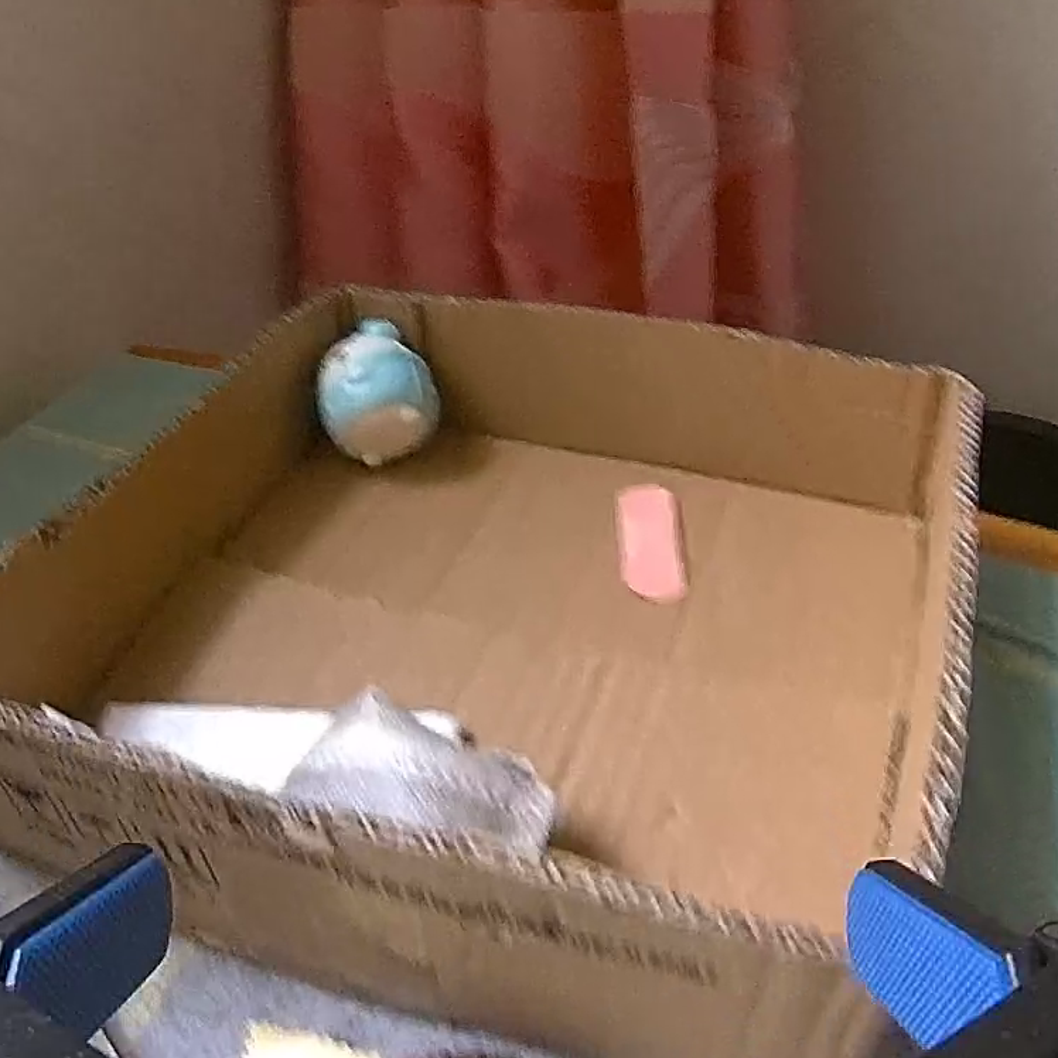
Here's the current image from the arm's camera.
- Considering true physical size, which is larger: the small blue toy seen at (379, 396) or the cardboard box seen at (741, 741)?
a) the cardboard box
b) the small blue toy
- a) the cardboard box
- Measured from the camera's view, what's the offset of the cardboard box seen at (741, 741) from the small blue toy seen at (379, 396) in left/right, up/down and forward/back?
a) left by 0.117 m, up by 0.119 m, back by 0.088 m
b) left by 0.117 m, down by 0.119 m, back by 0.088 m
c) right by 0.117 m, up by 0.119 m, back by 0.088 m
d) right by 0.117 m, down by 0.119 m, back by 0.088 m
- d) right by 0.117 m, down by 0.119 m, back by 0.088 m
